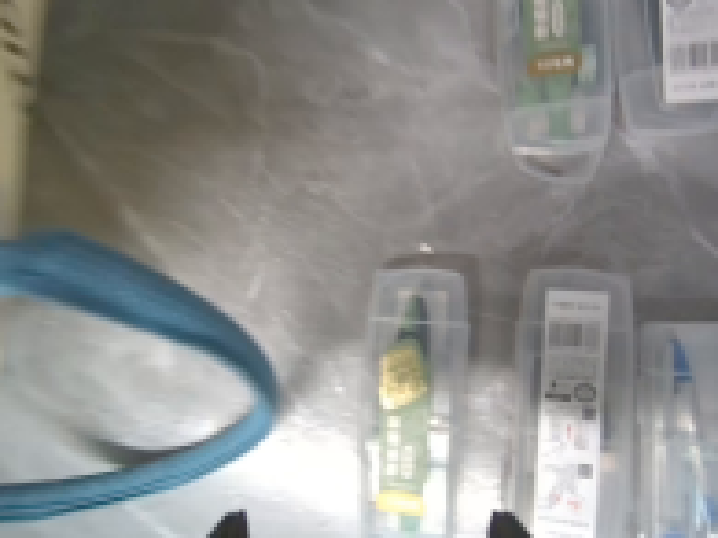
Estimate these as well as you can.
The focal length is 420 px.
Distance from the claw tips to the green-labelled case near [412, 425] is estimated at 10.9 cm.
